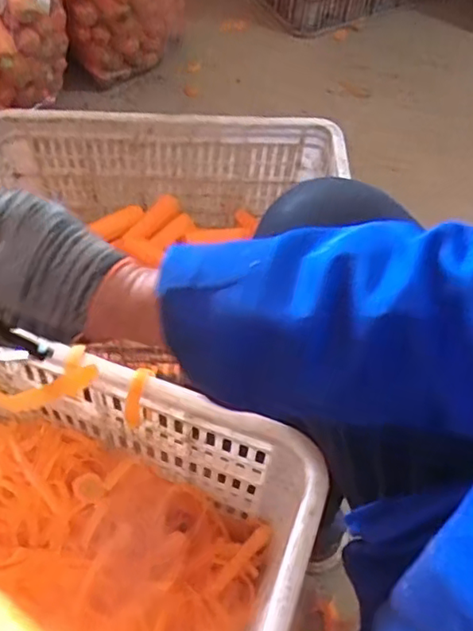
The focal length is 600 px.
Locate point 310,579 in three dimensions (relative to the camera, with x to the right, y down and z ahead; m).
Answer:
(0.098, 0.353, 0.802)

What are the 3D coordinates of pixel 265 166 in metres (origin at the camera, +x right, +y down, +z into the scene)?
(0.044, -0.236, 0.972)

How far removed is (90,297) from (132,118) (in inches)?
24.60

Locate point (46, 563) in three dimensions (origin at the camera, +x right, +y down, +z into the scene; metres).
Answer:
(-0.219, 0.287, 0.669)

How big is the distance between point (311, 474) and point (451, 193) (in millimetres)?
1088

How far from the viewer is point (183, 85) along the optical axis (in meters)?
1.448

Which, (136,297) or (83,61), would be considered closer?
(136,297)

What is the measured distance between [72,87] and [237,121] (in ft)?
2.208

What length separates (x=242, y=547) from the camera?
726mm

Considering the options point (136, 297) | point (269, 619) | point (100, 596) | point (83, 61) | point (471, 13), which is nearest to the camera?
point (136, 297)

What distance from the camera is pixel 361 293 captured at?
334 mm

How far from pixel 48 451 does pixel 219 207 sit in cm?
52.0

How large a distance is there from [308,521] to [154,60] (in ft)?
3.900

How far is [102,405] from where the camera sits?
2.115 feet

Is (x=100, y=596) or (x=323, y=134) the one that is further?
(x=323, y=134)

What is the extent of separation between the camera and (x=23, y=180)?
972mm

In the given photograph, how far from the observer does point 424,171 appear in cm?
141.0

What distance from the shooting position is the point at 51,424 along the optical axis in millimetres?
719

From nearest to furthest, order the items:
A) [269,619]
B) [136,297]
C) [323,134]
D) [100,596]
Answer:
[136,297] < [269,619] < [100,596] < [323,134]

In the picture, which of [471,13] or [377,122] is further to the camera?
[471,13]

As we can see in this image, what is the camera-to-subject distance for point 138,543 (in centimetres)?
67.6

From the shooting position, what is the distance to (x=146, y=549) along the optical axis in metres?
0.676

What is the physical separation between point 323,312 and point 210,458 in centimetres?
36.4
